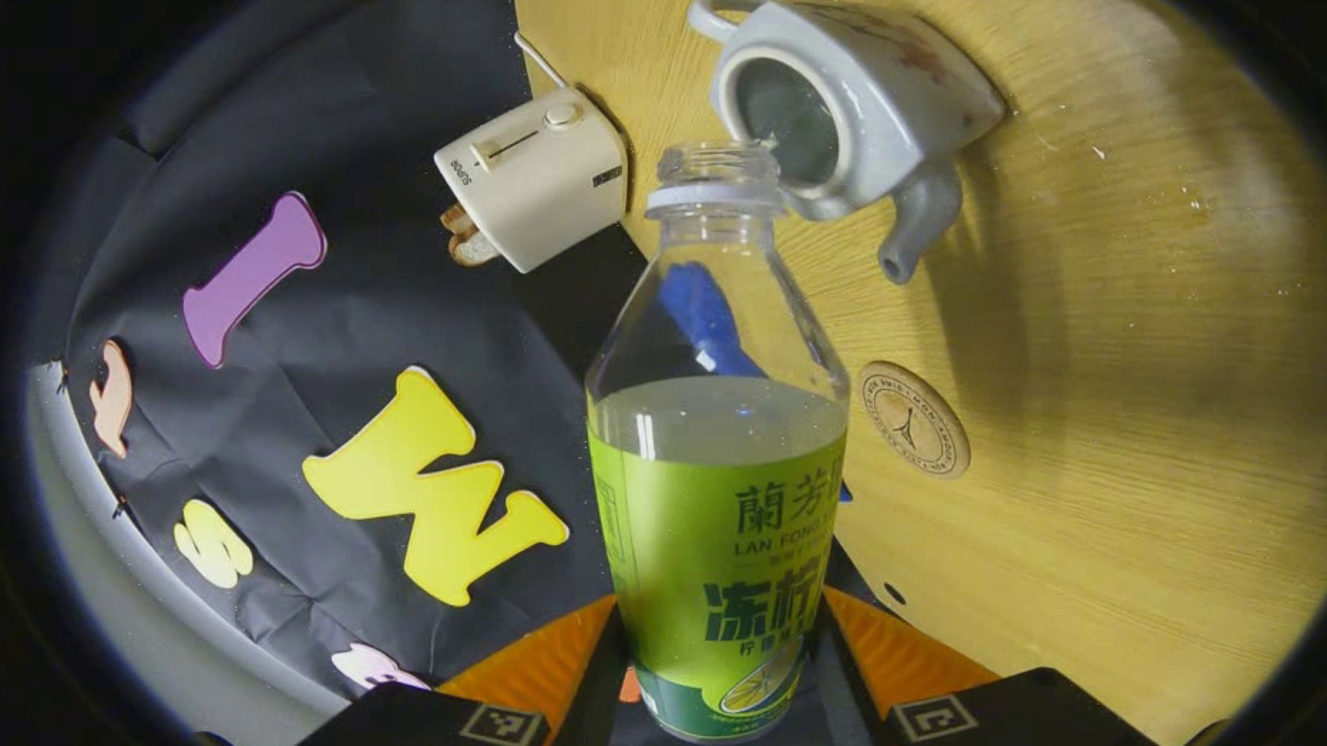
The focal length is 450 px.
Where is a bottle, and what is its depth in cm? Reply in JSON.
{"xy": [715, 382], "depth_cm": 8.3}
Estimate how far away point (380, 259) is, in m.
0.432
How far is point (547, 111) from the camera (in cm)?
27.4
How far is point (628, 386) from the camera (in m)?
0.087
